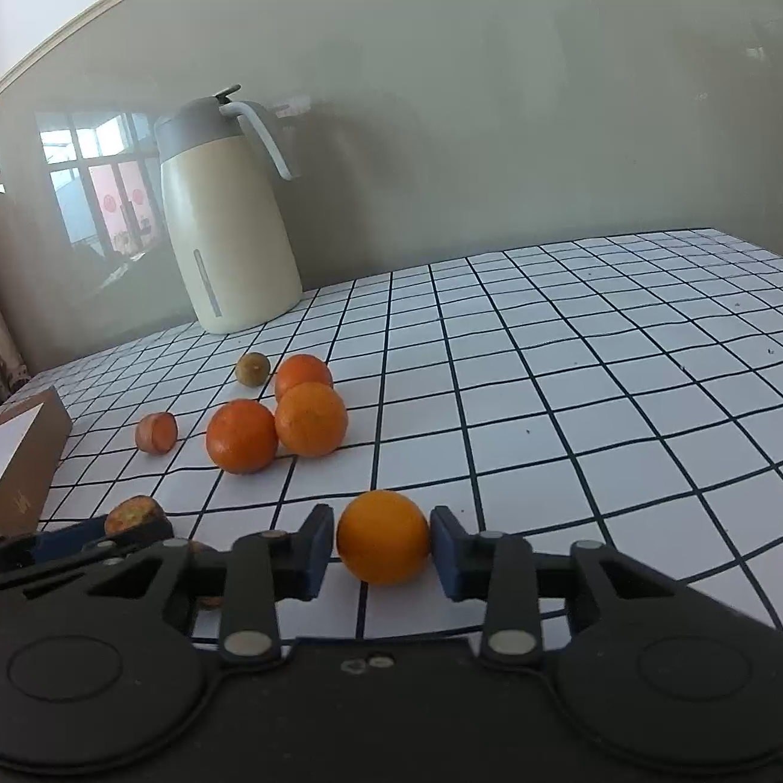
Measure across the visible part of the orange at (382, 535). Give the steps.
True span ≈ 3.0 cm
Edges: (380, 586), (385, 490)
Span in pixels = √((385 − 380)² + (586 − 490)²) = 96 px
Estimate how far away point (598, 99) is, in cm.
42.7
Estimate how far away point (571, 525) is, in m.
0.160
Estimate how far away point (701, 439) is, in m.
0.174
